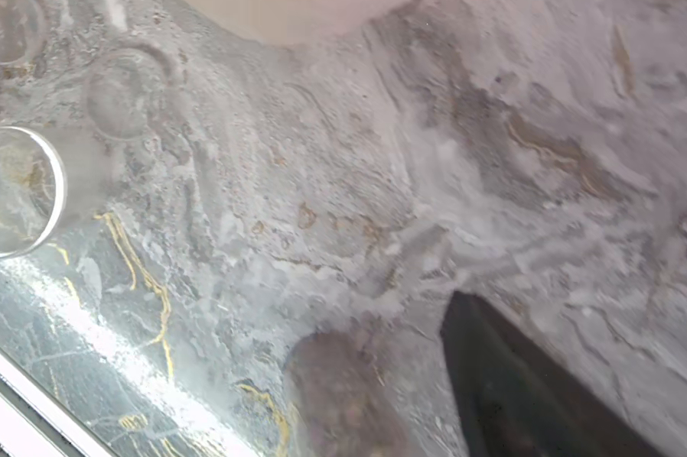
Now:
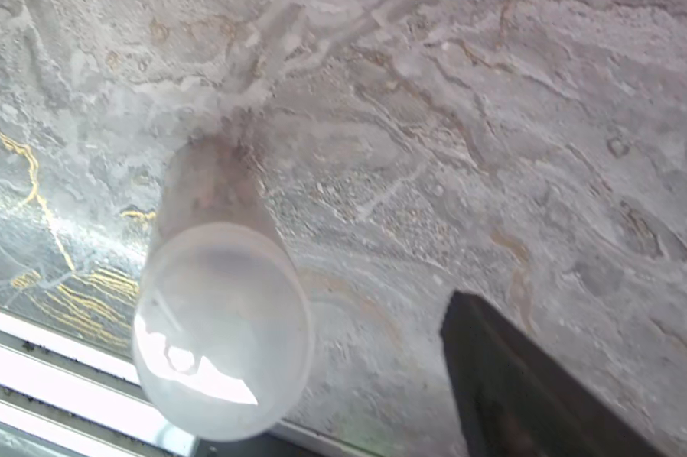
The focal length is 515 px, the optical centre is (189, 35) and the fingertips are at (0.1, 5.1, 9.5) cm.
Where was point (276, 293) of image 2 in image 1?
out of view
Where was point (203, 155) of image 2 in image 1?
[332, 354]
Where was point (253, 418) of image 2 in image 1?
out of view
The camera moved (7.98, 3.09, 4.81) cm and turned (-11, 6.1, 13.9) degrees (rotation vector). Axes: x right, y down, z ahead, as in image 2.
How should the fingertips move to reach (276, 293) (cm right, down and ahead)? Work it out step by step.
In image 1: out of view, so can't triangulate
Depth by eye: about 15.3 cm
Right of the camera: about 2.6 cm
Down from the camera: about 7.2 cm
From the fingertips = (right, down, depth) - fingertips = (2.6, 7.2, 15.3) - (0.1, 5.1, 9.5) = (2.5, 2.1, 5.8) cm
Between the fingers? no
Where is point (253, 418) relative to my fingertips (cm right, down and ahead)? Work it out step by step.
In image 1: out of view, so can't triangulate
Depth by eye: about 14.9 cm
Right of the camera: about 1.8 cm
Down from the camera: about 10.4 cm
From the fingertips = (right, down, depth) - fingertips = (1.8, 10.4, 14.9) - (0.1, 5.1, 9.5) = (1.7, 5.3, 5.4) cm
Between the fingers? no
